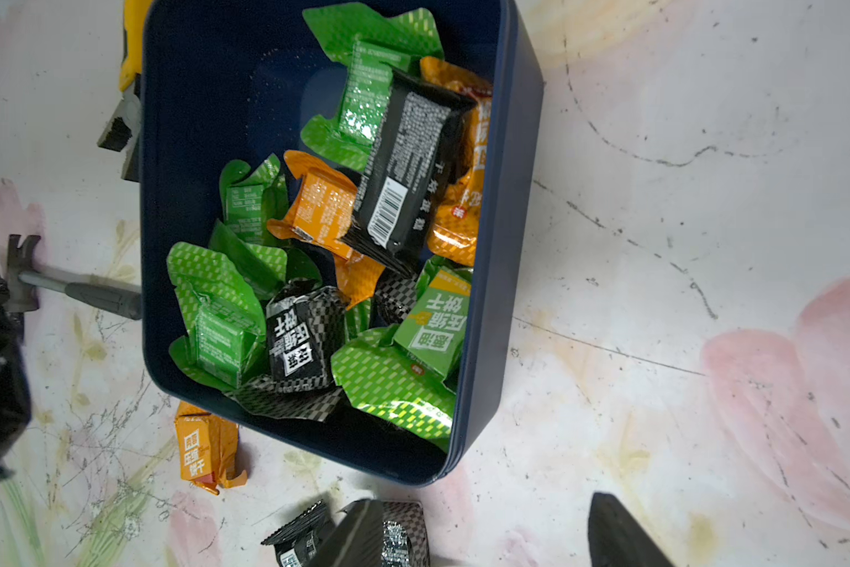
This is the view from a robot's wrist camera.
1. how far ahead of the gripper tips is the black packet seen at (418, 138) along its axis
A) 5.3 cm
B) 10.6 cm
B
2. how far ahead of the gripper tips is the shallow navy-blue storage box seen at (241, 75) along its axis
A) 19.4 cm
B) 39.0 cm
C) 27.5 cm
A
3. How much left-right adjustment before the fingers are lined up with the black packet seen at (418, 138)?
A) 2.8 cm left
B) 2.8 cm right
A
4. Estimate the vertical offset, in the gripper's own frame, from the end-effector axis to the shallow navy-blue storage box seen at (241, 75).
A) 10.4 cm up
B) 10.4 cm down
A
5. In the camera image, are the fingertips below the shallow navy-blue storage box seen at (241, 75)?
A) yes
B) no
A
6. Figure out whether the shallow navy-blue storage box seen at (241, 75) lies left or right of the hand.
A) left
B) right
A
